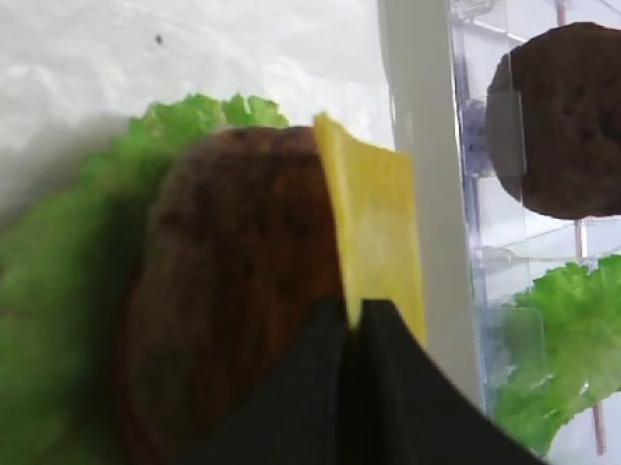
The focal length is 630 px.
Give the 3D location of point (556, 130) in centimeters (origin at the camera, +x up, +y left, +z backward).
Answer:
(4.7, -11.3, -28.4)

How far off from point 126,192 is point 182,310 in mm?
31

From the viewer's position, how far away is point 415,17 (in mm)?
247

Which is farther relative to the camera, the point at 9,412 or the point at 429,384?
the point at 9,412

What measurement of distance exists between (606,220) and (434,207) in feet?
0.950

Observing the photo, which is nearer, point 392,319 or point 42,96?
point 392,319

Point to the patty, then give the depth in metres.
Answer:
(227, 307), 0.130 metres

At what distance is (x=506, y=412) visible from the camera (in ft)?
1.025

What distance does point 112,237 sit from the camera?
0.442ft

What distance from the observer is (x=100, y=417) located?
133 mm

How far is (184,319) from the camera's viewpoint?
12.4cm

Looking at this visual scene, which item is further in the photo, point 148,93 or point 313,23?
point 313,23

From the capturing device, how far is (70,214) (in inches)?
5.06

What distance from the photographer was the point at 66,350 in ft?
0.422

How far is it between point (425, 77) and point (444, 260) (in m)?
0.074

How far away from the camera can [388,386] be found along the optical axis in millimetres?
86

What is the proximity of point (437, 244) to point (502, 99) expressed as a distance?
0.087m

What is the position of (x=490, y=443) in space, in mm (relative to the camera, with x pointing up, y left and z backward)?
(-23, -20, -71)
